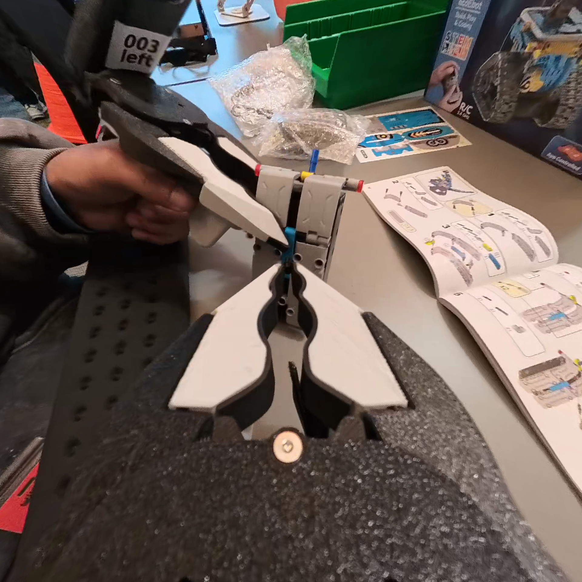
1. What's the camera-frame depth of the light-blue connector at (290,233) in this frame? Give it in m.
0.169
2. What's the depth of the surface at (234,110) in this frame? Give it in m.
0.397
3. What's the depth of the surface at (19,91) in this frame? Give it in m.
1.998
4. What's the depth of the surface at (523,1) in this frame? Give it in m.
0.278
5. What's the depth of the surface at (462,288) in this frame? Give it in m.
0.227
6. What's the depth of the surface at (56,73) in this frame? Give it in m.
0.737
